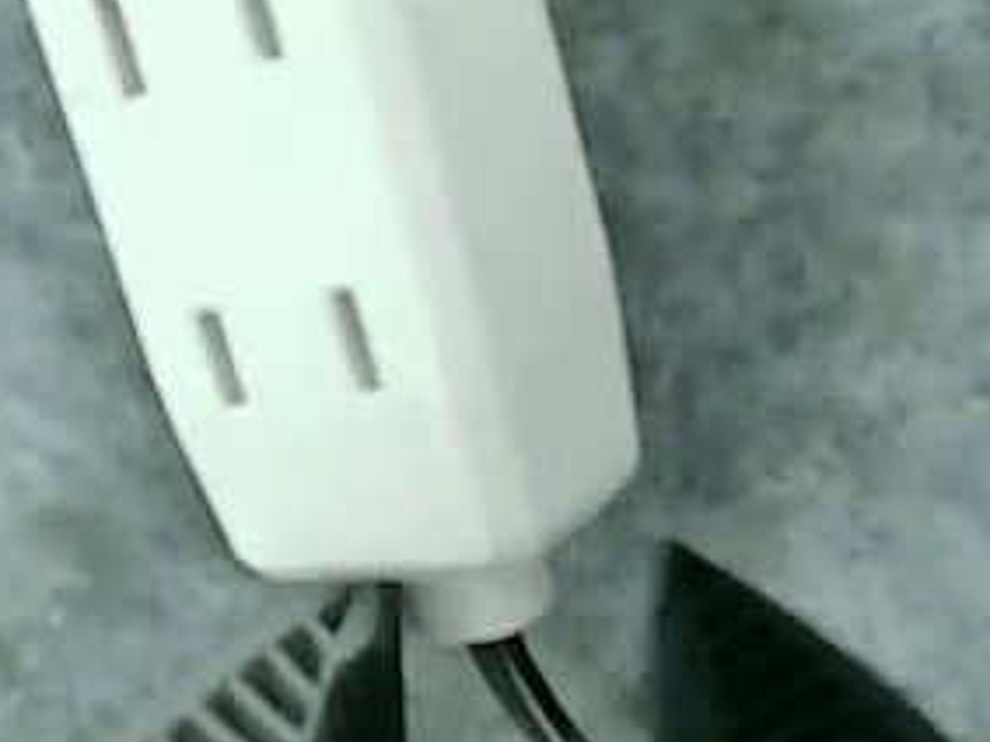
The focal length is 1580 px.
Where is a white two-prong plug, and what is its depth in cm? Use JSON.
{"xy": [295, 29], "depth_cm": 10.0}
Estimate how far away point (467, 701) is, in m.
0.13
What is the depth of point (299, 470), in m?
0.11
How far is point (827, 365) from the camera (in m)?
0.13
